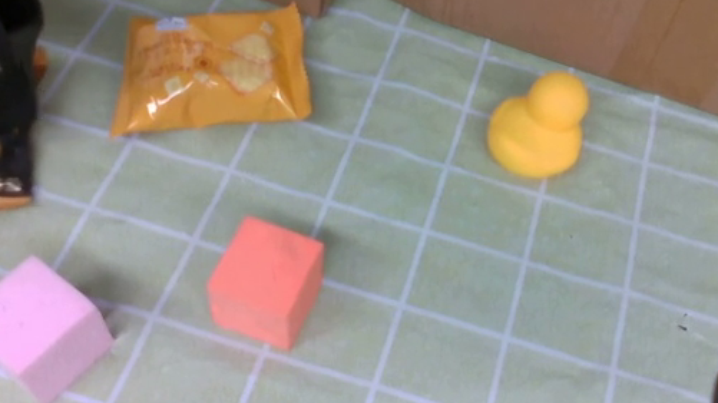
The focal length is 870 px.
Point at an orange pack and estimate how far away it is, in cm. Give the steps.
Pixel: (198, 70)
Edge pixels: (123, 77), (303, 61)
Apparent size = √((303 - 123)² + (77 - 61)²) = 181 px
Real size ≈ 8.4 cm
Distance = focal length × real size / apparent size = 870 × 8.4 / 181 = 40.4 cm
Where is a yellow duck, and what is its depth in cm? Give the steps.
Pixel: (536, 128)
Edge pixels: (528, 177), (546, 75)
Apparent size = √((546 - 528)² + (177 - 75)²) = 104 px
Real size ≈ 4.9 cm
Distance = focal length × real size / apparent size = 870 × 4.9 / 104 = 41.0 cm
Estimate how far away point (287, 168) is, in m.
0.412
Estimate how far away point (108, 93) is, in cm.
42.3
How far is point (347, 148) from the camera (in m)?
0.424
